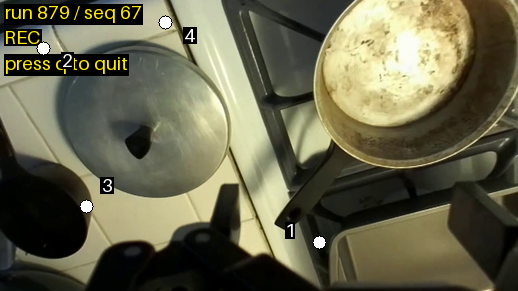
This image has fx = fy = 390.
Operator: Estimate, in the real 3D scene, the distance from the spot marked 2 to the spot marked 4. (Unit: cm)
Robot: Approximately 11.6 centimeters
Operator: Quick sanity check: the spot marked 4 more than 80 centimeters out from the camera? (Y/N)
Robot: N
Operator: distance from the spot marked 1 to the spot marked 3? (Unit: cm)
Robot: Approximately 27.0 centimeters
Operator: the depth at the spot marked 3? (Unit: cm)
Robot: Approximately 41.5 centimeters
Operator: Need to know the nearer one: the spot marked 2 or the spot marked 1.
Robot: The spot marked 2
